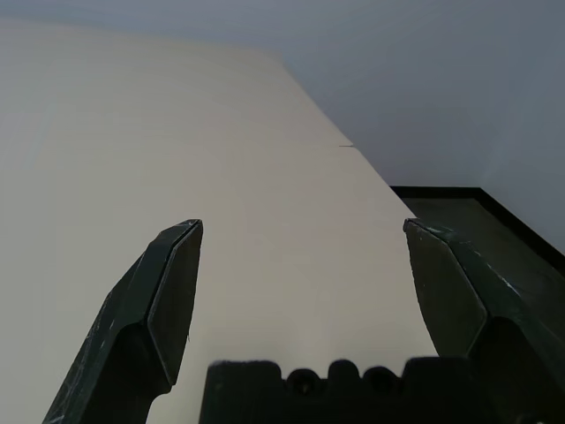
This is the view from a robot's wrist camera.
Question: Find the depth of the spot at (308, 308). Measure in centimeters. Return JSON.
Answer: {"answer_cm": 23.7}

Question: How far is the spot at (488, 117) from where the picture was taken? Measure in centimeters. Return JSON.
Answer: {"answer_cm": 135.4}

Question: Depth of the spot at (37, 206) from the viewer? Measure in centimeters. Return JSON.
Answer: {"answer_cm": 27.8}

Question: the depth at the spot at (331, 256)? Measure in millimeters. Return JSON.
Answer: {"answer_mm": 285}

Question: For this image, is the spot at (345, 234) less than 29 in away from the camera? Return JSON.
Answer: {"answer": true}

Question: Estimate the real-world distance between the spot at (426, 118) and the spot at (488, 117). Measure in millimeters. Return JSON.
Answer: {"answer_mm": 285}

